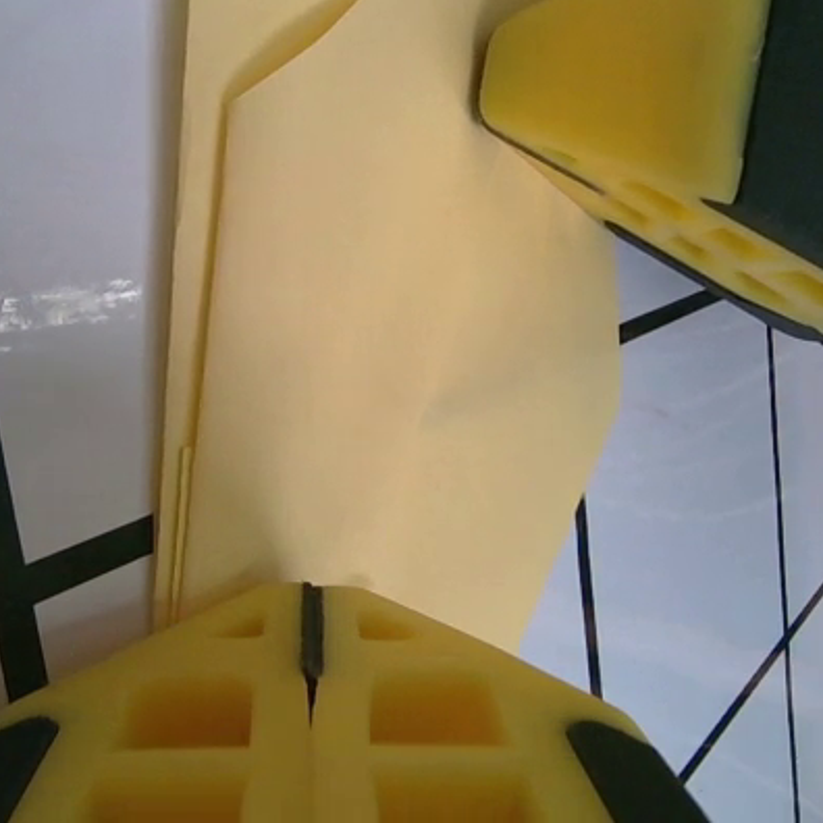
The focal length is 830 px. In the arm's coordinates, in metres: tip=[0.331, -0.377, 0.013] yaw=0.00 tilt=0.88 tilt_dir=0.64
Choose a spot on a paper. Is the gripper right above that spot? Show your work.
Paper: at (393, 381)
Spot straight below the gripper: (278, 616)
Gap right in the picture ≈ 0.020 m
Gap up in the picture ≈ 0.027 m
Picture right, in the arm's axes = (cos(yaw), sin(yaw)) = (cos(0.00), sin(0.00)) = (1.000, 0.000)
Picture up, in the arm's axes = (-sin(yaw), cos(yaw)) = (0.000, 1.000)
Move = gap right * picture right + gap up * picture up = 0.020 * (1.000, 0.000) + 0.027 * (0.000, 1.000) = (0.020, 0.027) m
New position = tip + move = (0.331, -0.377) + (0.020, 0.027) = (0.351, -0.350) m
Distance to move = sqrt(0.020^2 + 0.027^2) = 0.034 m
Lined up (within 0.02 m)? 0.034 >= 0.02, so no
